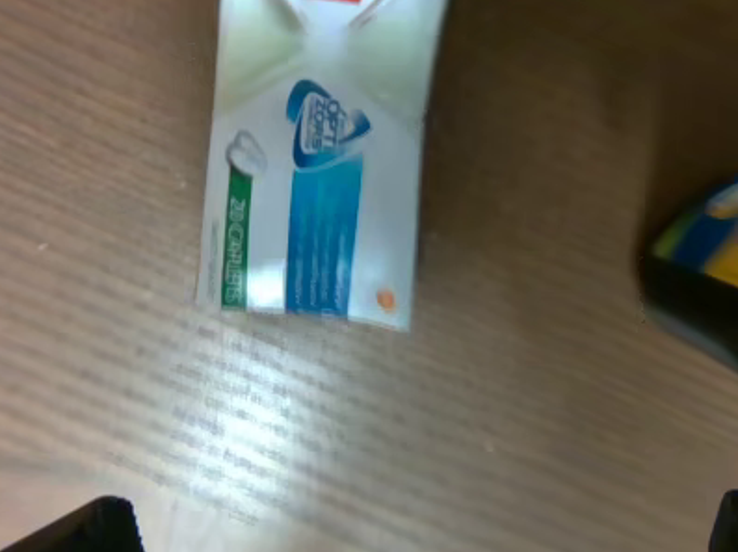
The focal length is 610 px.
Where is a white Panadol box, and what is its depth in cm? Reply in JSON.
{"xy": [326, 41], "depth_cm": 12.1}
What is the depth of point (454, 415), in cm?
18.0
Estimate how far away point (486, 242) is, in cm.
16.8
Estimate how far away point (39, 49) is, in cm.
15.0
